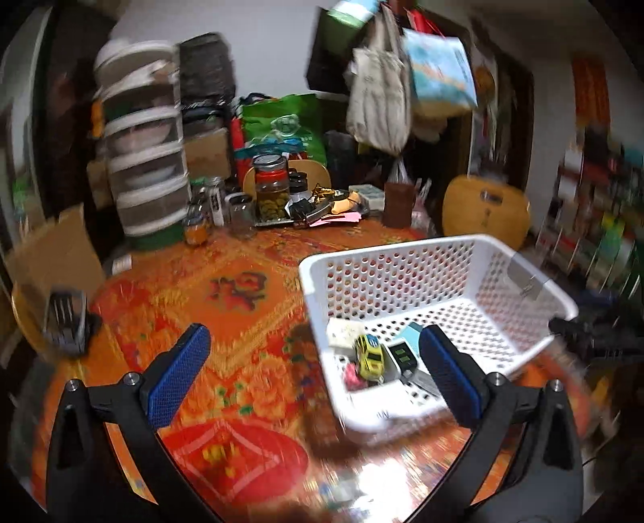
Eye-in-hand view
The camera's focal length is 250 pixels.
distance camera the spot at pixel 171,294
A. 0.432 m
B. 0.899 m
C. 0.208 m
A

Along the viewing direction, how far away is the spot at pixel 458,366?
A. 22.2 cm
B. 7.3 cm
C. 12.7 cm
B

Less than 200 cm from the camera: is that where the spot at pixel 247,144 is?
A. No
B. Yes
B

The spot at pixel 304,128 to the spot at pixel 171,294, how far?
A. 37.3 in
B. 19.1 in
A

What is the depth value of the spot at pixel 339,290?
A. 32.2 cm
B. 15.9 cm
A

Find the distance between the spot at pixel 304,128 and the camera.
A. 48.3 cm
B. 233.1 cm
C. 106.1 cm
C

